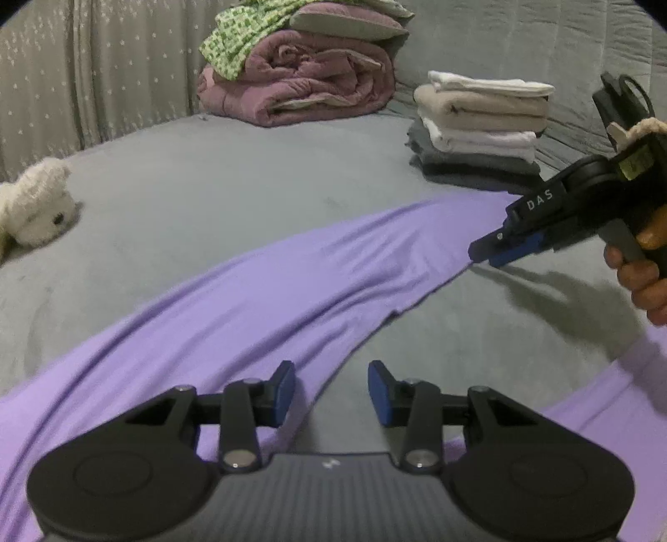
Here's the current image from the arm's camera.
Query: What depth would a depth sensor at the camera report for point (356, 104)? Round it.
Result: 85 cm
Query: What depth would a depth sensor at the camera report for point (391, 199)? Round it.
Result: 37 cm
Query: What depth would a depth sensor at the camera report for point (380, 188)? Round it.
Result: 40 cm
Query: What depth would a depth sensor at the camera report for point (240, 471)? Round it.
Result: 6 cm
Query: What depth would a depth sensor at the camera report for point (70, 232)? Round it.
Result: 32 cm
